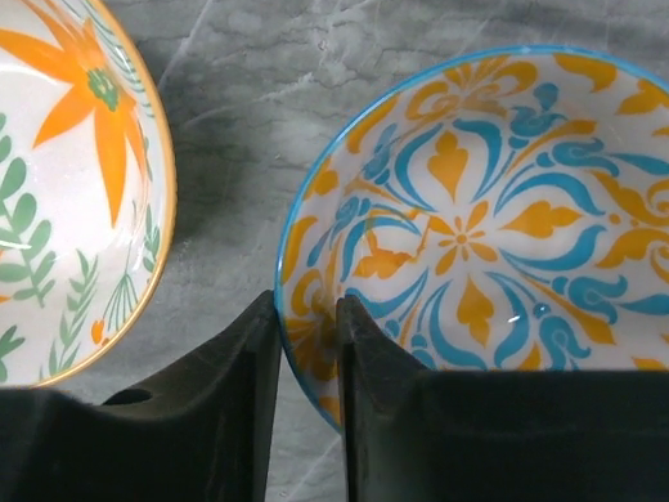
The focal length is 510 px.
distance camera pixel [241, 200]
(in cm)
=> around 17.5 centimeters
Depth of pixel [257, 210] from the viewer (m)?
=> around 0.177 meters
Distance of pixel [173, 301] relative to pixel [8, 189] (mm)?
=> around 65 millimeters
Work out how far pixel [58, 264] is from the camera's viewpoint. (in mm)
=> around 163 millimeters
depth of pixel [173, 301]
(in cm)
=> around 18.6 centimeters
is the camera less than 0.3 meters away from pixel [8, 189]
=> yes
